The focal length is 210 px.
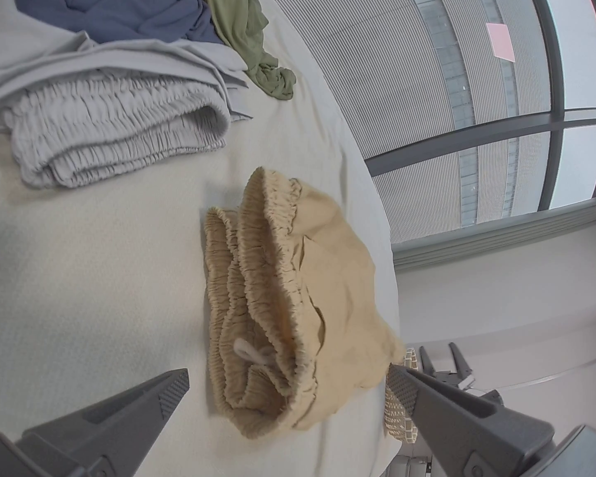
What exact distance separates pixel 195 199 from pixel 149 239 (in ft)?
0.15

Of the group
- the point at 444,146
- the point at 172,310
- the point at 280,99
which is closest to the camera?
the point at 172,310

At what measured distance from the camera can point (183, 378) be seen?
75mm

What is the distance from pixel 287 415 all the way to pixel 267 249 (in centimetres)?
8.7

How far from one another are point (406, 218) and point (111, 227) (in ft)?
6.76

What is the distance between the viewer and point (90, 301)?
65mm

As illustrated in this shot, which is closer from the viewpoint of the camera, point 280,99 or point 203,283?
point 203,283

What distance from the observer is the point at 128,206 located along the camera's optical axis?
0.303ft

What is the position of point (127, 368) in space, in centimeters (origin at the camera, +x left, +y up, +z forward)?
(7.9, -5.8, 6.9)

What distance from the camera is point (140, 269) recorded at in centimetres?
9.1

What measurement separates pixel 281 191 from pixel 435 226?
214.7cm

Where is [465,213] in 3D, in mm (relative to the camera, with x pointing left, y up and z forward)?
(-1498, 262, 1647)

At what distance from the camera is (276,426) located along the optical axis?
80 mm

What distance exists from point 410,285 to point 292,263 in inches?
86.88

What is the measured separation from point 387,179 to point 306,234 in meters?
1.68

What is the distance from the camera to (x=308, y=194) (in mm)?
152

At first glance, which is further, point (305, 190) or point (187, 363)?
point (305, 190)

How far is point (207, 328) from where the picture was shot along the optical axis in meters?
0.12

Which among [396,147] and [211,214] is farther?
[396,147]

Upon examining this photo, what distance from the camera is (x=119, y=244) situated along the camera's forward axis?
8.4 centimetres

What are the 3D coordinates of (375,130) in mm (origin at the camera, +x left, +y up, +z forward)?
(-559, 787, 1434)

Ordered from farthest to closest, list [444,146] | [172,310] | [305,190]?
[444,146], [305,190], [172,310]

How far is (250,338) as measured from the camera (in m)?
0.11
